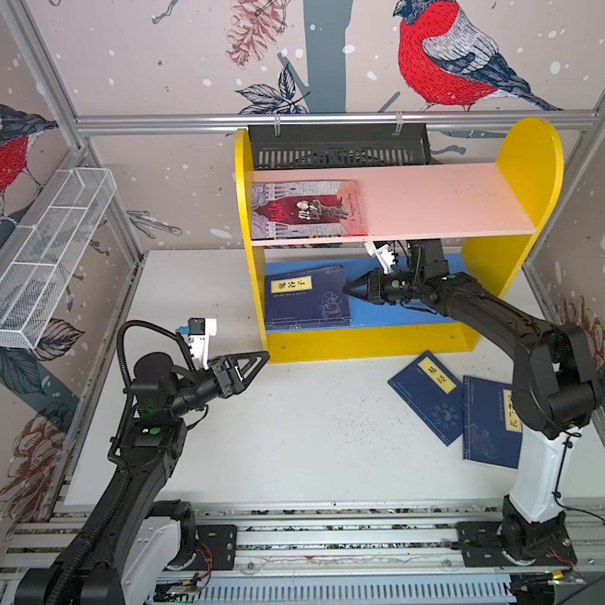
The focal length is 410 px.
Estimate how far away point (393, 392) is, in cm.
94.2
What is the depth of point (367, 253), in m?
0.87
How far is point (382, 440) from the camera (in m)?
0.87
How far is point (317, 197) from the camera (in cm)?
73.8
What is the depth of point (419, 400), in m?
0.92
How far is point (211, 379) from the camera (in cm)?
69.3
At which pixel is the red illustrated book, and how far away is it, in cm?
(318, 207), 72.4 cm
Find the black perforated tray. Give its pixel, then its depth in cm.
(380, 145), 95.7 cm
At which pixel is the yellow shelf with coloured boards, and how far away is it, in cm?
(489, 218), 72.1 cm
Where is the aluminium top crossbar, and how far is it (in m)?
(541, 120), 0.678 m
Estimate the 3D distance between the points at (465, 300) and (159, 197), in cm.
84.9
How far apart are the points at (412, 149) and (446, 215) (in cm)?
30.1
